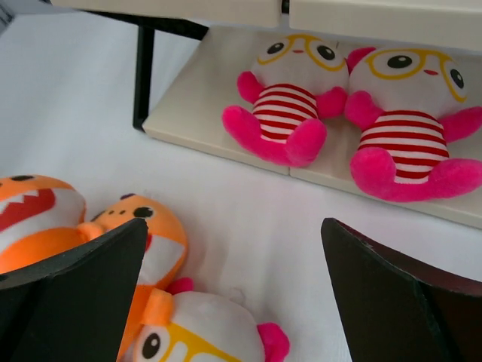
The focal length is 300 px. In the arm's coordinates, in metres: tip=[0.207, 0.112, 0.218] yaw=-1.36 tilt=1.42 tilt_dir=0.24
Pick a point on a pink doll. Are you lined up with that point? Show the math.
Pink doll: pixel (295, 84)
Where the gripper would land, going straight down: (273, 297)
Error right in the picture ≈ 0.048 m
Error up in the picture ≈ 0.210 m
Picture right, in the arm's axes = (cos(yaw), sin(yaw)) = (cos(-1.36), sin(-1.36)) = (0.209, -0.978)
Picture up, in the arm's axes = (-sin(yaw), cos(yaw)) = (0.978, 0.209)
Move = error right × picture right + error up × picture up = 0.048 × (0.209, -0.978) + 0.210 × (0.978, 0.209) = (0.215, -0.003) m
Goal = tip + move = (0.207, 0.112) + (0.215, -0.003) = (0.422, 0.109) m
Length of the move = √(0.215² + (-0.003)²) = 0.215 m
Lined up (within 0.02 m)? 0.215 ≥ 0.02, so no
